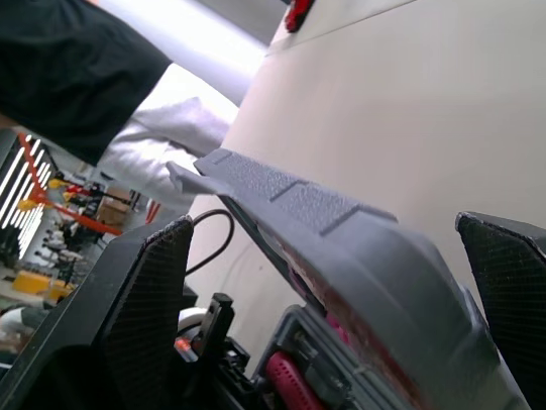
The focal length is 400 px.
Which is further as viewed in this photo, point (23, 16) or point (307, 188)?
point (23, 16)

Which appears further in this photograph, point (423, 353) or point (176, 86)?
point (176, 86)

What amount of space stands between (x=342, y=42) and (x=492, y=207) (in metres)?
0.330

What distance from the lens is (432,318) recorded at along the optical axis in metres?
0.074

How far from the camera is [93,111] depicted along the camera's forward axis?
35.64 inches

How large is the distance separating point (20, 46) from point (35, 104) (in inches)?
4.78

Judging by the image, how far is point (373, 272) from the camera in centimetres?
7.3

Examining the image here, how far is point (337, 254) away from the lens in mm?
76

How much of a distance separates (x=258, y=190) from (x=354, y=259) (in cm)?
5.2

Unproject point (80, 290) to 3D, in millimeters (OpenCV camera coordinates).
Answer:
(-31, 14, 66)

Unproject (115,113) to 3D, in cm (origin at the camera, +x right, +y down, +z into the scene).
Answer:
(-35.8, -20.8, 91.1)

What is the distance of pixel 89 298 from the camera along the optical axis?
0.064 m

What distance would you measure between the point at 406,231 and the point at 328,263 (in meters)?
0.018

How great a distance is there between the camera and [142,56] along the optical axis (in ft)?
3.034

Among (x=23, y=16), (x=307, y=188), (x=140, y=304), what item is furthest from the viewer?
(x=23, y=16)

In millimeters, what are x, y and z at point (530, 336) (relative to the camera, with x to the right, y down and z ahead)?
(47, 24, 70)

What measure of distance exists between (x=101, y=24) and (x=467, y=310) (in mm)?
1027

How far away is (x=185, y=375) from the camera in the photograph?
0.891 ft

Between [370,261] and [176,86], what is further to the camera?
[176,86]

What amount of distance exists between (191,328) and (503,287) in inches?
10.98

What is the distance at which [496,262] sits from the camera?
81 millimetres

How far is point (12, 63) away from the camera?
87.3 centimetres

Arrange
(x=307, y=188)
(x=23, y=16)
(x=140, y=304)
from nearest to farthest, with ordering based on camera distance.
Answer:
(x=140, y=304), (x=307, y=188), (x=23, y=16)
